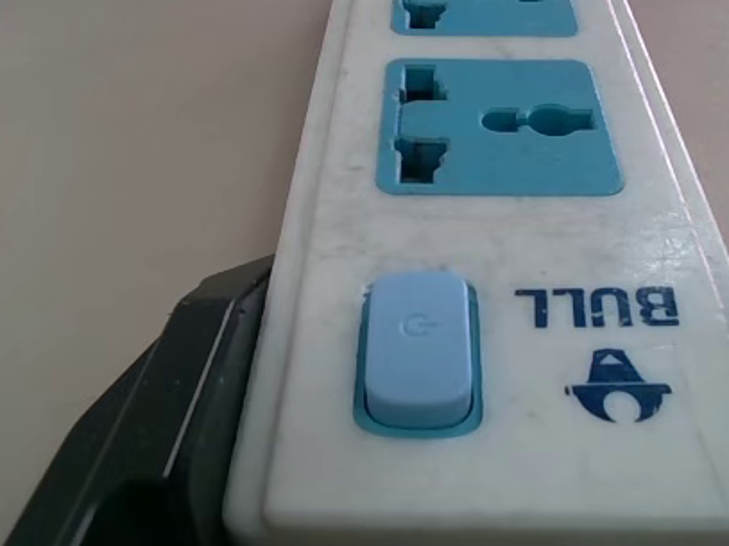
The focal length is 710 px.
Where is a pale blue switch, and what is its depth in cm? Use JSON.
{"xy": [420, 351], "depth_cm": 7.1}
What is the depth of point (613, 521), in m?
0.06
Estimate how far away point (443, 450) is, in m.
0.07
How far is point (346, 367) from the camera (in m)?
0.07
